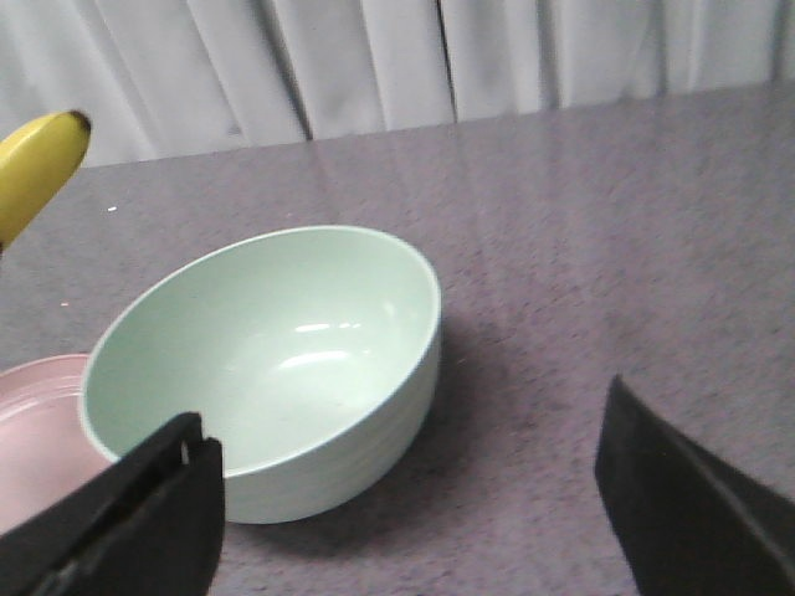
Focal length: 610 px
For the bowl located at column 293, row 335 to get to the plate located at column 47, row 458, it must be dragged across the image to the left.
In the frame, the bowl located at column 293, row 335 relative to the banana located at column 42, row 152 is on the right.
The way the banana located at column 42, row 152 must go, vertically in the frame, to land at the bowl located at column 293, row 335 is down.
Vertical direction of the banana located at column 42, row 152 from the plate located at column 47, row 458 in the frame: up
